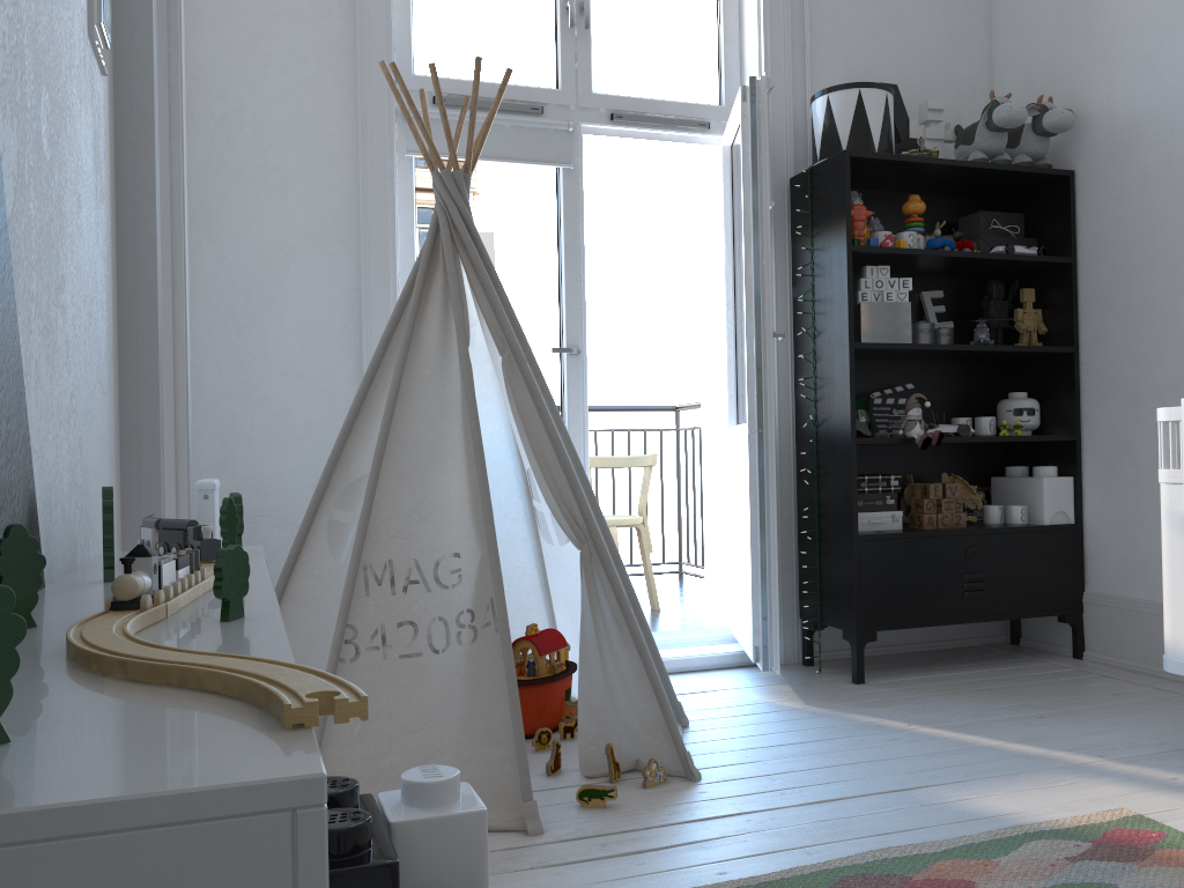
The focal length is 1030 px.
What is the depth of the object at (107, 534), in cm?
87.3
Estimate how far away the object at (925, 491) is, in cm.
358.5
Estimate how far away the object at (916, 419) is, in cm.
329.2
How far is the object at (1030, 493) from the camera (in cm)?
361.1
